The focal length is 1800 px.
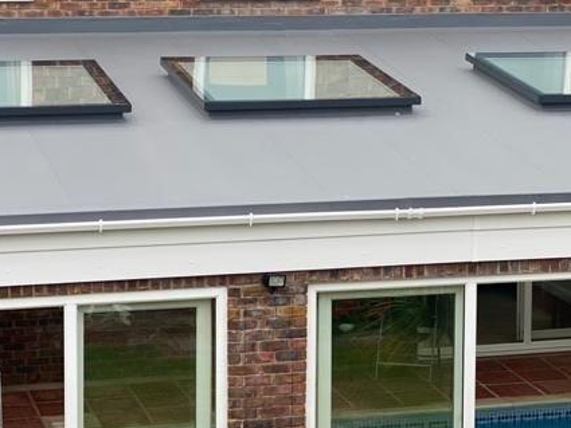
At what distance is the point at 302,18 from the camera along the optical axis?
17.7m

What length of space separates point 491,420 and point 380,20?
589 centimetres

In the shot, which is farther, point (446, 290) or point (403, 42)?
point (403, 42)

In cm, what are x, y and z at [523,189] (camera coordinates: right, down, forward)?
(167, -17, 1261)

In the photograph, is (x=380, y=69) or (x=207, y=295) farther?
(x=380, y=69)

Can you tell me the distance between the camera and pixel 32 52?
1617cm

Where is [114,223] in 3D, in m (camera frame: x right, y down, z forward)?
(-1.10, 0.06, 11.73)

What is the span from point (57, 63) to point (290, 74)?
198 centimetres

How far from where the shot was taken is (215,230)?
1206cm

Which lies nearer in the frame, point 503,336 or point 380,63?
point 503,336

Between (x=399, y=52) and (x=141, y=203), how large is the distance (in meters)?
5.30

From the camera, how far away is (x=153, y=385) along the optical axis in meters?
12.2

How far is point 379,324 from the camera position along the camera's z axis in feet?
41.3

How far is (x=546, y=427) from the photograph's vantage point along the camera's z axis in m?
13.4

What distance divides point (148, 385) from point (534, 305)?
3149 mm

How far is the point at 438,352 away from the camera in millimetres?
12762

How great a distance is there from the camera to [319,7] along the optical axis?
1782cm

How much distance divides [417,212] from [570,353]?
6.73ft

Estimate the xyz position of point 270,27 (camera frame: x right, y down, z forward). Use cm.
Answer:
(-15, -182, 1755)

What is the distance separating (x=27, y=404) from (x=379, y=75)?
409 centimetres

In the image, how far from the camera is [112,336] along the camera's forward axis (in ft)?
39.6
